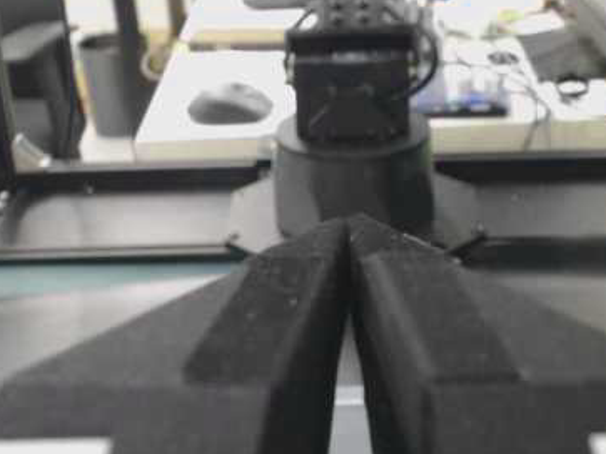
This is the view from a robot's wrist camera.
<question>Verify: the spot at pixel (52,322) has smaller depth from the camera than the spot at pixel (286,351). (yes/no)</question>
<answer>No.</answer>
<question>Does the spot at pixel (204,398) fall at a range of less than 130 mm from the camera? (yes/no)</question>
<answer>Yes.</answer>
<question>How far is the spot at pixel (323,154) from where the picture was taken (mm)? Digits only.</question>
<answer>750</answer>
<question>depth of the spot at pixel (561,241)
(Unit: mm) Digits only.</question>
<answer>804</answer>
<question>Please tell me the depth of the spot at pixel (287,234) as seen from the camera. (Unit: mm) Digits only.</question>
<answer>794</answer>
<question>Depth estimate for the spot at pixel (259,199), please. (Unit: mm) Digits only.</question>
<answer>842</answer>
